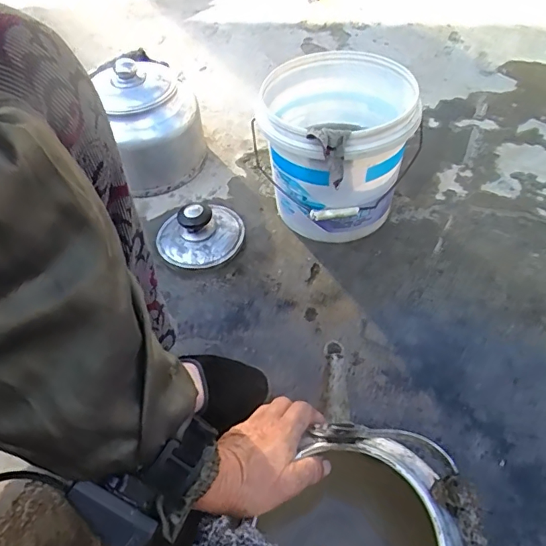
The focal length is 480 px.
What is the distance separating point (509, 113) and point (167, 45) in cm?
82.5

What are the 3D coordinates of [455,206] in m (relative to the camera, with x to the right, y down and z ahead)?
(0.289, -0.106, 0.765)

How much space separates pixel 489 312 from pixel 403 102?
12.53 inches

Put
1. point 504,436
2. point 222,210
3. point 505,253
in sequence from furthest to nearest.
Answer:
point 222,210
point 505,253
point 504,436

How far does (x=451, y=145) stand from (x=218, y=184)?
0.434 metres

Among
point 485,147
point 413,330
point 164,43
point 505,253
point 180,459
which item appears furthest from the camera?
point 164,43

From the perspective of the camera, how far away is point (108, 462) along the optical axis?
0.298m

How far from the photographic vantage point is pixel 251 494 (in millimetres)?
356

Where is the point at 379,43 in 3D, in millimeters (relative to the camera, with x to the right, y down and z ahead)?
(249, -536, 1110)

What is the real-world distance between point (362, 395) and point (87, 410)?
0.375 meters

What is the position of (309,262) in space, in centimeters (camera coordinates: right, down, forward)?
(5.4, -1.6, 70.8)

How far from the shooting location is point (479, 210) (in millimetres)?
755

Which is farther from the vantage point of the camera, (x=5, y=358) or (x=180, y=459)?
(x=180, y=459)

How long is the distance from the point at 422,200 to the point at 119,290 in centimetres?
62.8

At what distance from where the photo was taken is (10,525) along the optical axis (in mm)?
509

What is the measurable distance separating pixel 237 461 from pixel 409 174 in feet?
2.060

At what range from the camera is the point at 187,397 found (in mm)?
331

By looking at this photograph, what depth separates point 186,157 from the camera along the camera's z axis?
0.801 meters

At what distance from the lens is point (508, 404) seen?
1.840 ft

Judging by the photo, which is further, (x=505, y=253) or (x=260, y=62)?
(x=260, y=62)

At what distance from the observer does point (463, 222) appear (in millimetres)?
732

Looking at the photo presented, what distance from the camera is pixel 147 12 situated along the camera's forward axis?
133.6cm

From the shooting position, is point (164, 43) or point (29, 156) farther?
point (164, 43)
